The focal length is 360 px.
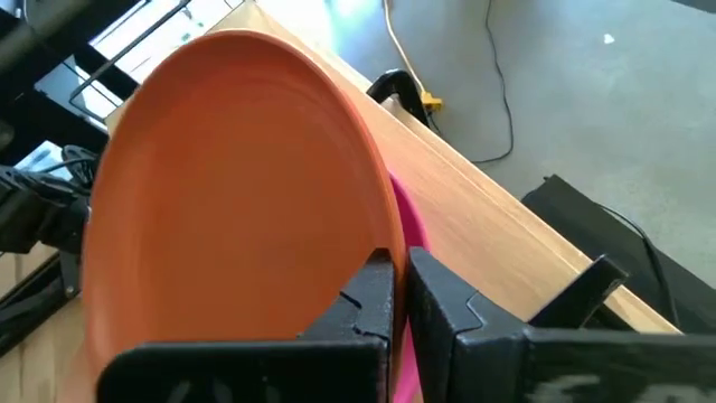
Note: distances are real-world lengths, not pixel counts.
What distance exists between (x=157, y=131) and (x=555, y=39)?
5.465 ft

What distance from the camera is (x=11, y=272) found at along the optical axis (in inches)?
21.94

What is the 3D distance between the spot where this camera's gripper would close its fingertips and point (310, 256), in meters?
0.05

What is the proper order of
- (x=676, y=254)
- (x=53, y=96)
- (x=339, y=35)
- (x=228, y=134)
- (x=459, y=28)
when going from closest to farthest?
(x=228, y=134)
(x=53, y=96)
(x=676, y=254)
(x=459, y=28)
(x=339, y=35)

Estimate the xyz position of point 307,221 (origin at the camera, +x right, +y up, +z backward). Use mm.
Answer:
(-23, -7, -143)

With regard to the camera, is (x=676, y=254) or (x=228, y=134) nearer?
(x=228, y=134)

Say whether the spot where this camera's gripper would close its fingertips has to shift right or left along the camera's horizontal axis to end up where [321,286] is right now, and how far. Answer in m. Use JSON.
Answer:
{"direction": "left", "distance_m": 0.027}

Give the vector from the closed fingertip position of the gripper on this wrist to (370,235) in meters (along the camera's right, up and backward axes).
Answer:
(-0.009, 0.007, -0.012)

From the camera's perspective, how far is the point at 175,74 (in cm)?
15.5

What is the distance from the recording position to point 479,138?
4.517ft

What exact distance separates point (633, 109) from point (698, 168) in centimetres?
27.2

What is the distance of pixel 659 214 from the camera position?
1.06m

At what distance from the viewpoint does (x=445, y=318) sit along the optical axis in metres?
0.07

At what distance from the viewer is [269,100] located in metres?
0.15

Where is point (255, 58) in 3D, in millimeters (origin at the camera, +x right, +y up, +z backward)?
(-44, 57, -144)

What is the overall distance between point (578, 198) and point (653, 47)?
3.500 ft

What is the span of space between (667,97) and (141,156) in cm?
154.8

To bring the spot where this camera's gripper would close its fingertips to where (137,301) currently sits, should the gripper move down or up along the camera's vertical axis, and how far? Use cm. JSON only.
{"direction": "down", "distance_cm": 3.0}

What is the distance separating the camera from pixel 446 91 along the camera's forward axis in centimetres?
152.8

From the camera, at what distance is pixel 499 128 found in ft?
4.49

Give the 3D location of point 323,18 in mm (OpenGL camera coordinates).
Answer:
(-238, 1048, -2063)

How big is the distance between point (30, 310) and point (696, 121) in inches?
65.88

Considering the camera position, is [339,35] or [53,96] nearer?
[53,96]

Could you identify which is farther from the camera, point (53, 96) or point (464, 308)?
point (53, 96)

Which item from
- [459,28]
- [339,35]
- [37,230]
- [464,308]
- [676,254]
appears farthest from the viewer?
[339,35]

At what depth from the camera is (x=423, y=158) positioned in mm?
277

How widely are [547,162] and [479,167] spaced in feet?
0.74
